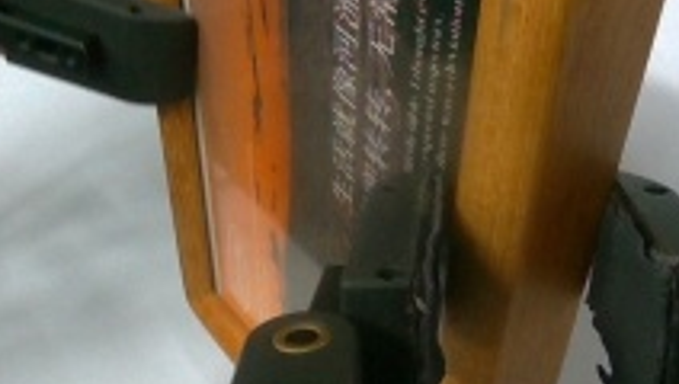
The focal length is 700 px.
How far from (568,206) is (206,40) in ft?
0.34

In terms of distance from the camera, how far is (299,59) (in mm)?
124

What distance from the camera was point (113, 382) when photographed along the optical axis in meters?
0.26

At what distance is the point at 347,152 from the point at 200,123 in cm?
7.1

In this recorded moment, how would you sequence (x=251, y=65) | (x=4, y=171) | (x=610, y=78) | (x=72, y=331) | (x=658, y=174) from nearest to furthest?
(x=610, y=78), (x=251, y=65), (x=658, y=174), (x=72, y=331), (x=4, y=171)

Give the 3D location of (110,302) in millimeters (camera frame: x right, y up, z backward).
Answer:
(-86, -43, -283)

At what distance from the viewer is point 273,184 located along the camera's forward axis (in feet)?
0.52

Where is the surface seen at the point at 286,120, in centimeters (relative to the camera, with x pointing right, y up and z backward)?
(-1.0, 1.4, -13.9)

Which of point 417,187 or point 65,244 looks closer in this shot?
point 417,187

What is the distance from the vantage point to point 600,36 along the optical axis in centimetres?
7.4

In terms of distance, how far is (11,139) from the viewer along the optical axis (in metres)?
0.38

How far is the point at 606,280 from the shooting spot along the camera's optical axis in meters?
0.09

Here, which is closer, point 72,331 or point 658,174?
point 658,174

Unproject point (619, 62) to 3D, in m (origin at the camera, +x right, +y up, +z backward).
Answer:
(0.033, 0.015, -0.078)

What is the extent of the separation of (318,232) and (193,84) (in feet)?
0.18

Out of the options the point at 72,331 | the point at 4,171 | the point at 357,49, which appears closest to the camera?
the point at 357,49

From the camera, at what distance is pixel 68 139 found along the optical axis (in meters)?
0.36

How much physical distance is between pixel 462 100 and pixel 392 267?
24mm

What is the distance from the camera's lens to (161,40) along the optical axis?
0.521 feet

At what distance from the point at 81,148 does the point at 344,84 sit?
10.56 inches

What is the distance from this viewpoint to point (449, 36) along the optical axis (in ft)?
0.28

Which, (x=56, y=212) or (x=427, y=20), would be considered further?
(x=56, y=212)

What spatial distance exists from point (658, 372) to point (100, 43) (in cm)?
13.5
